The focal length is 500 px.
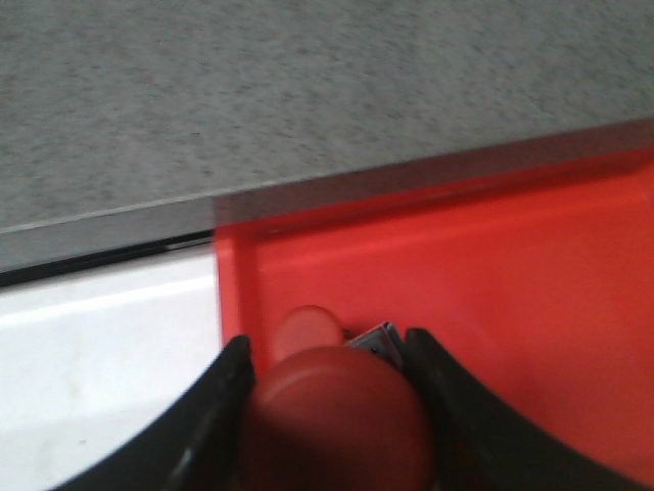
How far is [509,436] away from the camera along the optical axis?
0.236ft

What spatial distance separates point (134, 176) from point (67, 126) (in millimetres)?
58

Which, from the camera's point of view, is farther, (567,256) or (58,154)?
(567,256)

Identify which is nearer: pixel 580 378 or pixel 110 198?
pixel 110 198

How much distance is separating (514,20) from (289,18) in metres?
0.140

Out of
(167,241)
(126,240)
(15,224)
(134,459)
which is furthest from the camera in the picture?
(167,241)

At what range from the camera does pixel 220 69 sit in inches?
12.14

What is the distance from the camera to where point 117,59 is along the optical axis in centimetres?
31.8

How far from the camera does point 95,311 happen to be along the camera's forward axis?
0.350 meters

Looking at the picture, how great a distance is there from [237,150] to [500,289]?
191 mm

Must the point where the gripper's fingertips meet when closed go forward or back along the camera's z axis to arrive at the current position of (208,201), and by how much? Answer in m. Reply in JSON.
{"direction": "forward", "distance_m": 0.160}

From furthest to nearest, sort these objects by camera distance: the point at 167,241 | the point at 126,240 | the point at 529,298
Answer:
the point at 167,241
the point at 529,298
the point at 126,240

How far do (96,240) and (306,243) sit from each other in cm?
13.2

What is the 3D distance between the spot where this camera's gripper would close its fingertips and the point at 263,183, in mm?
172

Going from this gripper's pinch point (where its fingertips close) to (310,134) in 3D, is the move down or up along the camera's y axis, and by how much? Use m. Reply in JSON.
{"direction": "up", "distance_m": 0.089}

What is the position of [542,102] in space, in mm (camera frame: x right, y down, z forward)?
(119, -74, 283)

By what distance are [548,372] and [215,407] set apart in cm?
27.8

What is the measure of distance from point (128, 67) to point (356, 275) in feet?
0.646

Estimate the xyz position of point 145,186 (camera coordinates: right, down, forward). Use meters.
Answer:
(-0.102, -0.026, 0.278)

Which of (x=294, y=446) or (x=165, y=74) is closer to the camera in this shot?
(x=294, y=446)

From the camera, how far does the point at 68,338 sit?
34.3 cm

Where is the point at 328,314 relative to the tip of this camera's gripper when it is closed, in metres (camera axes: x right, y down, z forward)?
(-0.002, 0.010, 0.142)

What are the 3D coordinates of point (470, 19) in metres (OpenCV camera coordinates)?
(0.087, -0.133, 0.313)

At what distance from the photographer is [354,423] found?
86 millimetres

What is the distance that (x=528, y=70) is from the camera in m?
0.294

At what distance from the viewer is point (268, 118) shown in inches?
11.44

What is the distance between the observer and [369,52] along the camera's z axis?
30.6 cm
